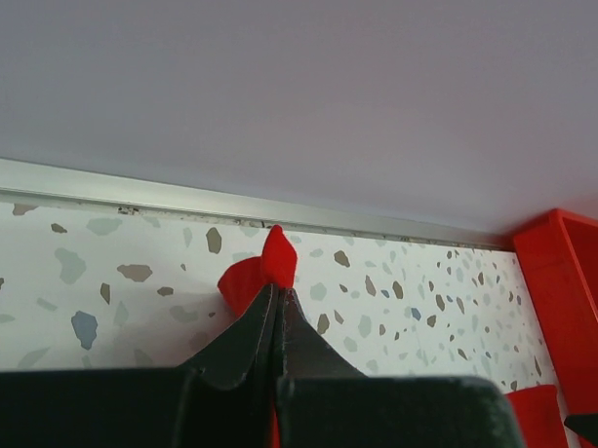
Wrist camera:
the surface at (228, 56) distance to camera: 192 mm
estimated depth of the surface at (392, 63): 216 mm
camera range to the surface at (101, 230): 238 mm
